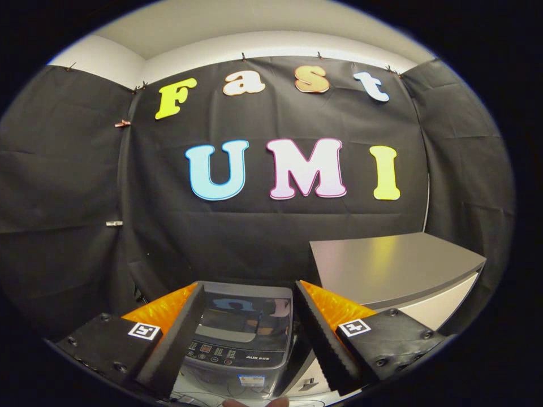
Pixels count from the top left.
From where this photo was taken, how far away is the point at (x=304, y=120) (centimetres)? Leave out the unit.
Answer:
81.4
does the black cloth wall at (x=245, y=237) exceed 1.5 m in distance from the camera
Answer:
nope
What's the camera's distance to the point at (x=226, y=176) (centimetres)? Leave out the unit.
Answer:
82.6
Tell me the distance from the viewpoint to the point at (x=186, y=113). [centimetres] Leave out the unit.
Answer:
82.9
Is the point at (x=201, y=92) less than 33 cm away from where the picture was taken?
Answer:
nope
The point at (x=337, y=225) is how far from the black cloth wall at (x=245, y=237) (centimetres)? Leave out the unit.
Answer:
42.9
